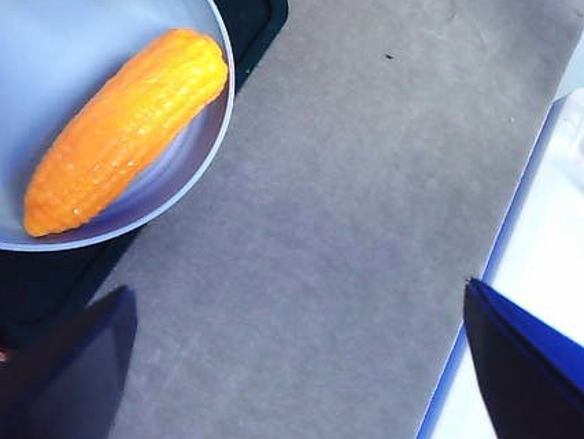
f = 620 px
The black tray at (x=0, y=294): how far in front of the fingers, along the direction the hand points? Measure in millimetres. 172 mm or so.
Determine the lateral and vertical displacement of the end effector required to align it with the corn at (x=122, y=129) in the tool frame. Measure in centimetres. Shift 9.4 cm to the left and 3.1 cm down.
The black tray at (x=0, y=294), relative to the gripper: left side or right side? left
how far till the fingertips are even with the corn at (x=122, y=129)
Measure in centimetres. About 19.9 cm along the axis.
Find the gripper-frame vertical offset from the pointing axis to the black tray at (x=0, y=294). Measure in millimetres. The gripper should go 112 mm down.
